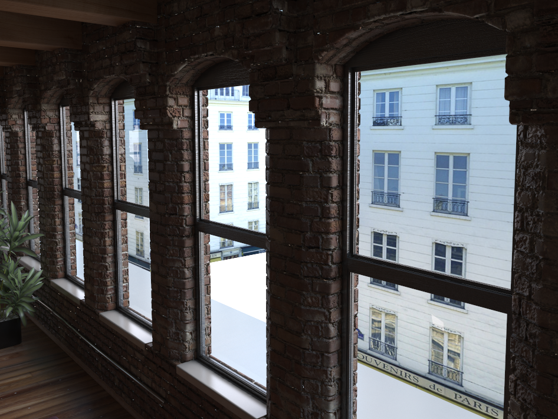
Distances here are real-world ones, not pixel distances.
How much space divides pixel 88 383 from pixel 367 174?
3840mm

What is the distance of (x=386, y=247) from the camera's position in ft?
8.27

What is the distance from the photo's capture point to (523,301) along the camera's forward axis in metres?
1.88

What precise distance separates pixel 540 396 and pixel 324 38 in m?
1.68

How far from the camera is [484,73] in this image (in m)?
2.05

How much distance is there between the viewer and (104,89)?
465 centimetres

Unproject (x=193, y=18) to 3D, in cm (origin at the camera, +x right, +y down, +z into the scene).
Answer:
(-54, -120, 323)

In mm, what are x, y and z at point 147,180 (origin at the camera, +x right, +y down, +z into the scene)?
(-1117, -249, 4441)

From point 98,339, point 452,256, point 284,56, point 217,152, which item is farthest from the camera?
point 98,339

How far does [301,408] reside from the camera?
283 cm

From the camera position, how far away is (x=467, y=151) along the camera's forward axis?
2.14 meters

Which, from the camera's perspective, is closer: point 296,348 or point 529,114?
point 529,114

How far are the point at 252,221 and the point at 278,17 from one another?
1.34m

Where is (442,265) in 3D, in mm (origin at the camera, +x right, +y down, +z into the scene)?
(716, 246, 2292)

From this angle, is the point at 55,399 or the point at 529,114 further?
the point at 55,399

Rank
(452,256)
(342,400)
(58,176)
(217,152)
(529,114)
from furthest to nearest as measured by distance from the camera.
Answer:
1. (58,176)
2. (217,152)
3. (342,400)
4. (452,256)
5. (529,114)

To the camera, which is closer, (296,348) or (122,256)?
(296,348)

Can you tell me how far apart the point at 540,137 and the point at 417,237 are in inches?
30.8

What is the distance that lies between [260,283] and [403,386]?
1.12 meters

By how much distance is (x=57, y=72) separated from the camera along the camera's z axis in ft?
15.5

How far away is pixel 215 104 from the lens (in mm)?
3543

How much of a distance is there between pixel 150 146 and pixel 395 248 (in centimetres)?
219

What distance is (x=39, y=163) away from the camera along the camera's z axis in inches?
240
